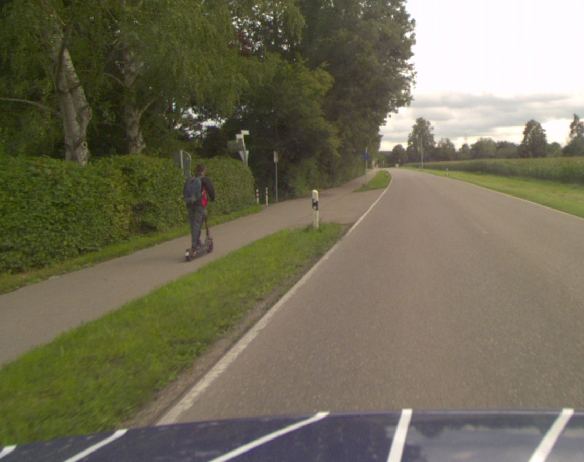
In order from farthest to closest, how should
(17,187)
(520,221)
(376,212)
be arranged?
(376,212) → (520,221) → (17,187)

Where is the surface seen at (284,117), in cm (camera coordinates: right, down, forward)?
(-17, -634, 2691)

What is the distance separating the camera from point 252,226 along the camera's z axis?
1744cm

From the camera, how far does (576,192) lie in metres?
23.0

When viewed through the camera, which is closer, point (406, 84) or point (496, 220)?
point (496, 220)

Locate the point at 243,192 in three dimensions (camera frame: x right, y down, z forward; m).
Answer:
(-1.79, -1.71, 21.44)

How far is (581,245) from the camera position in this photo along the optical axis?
827 cm

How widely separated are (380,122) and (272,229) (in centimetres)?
3030

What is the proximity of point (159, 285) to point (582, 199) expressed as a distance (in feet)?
58.3

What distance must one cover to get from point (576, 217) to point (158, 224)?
1217 cm

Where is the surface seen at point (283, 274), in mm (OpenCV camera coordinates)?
(-27, 668, 7864)

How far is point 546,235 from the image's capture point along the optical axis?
9.53m

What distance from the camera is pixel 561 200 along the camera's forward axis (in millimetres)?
17318

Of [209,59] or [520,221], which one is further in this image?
[209,59]

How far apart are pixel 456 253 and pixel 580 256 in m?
2.16

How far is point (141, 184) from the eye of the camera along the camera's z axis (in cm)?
1437

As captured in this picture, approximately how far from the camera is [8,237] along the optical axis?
34.1 feet

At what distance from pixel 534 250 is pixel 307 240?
4965mm

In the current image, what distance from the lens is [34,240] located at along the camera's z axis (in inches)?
427

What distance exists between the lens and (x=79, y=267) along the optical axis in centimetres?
1162

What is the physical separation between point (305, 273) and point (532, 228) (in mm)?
6092

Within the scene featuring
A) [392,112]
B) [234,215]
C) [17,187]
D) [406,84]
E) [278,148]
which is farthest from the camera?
[392,112]

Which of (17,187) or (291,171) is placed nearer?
(17,187)
